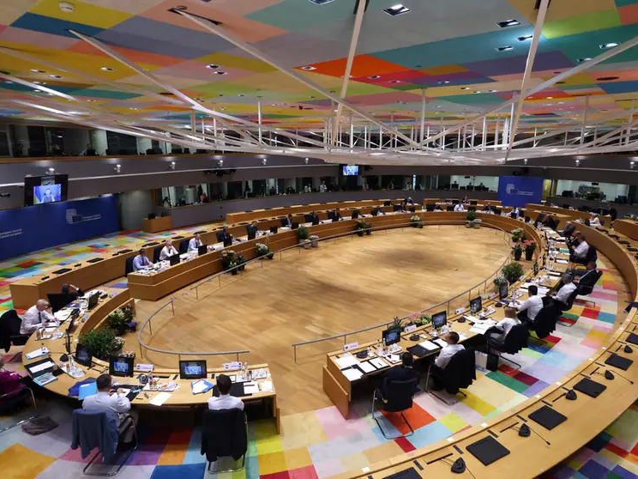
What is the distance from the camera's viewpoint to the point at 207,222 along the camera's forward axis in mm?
21226

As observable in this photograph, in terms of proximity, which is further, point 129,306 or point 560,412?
point 129,306

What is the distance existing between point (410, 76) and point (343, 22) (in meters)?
2.68

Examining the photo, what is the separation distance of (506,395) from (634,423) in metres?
1.63

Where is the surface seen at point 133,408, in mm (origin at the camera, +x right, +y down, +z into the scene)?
(-2526, 2296, 5354)

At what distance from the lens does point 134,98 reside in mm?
8543

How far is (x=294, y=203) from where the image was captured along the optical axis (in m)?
25.0

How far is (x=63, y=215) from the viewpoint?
1629 centimetres

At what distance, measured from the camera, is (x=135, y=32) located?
3862 millimetres

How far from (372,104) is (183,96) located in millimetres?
4796

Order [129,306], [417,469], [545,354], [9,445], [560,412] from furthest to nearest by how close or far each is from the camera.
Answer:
[129,306] > [545,354] > [9,445] > [560,412] > [417,469]

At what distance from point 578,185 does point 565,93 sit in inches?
866

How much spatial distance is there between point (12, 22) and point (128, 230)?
56.9 feet

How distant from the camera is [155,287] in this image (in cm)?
1067

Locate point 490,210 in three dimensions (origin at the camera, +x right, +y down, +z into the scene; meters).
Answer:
(9.46, -1.59, 21.25)

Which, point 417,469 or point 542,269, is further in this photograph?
point 542,269

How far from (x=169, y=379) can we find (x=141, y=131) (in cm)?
460

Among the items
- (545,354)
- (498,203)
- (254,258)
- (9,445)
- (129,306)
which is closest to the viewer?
(9,445)

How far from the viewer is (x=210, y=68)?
5471mm

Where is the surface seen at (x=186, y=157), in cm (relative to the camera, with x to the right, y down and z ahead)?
(-665, -412, 1969)

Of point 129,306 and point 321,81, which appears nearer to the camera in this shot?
point 321,81

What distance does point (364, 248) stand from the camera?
16490mm

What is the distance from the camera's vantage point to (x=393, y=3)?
119 inches
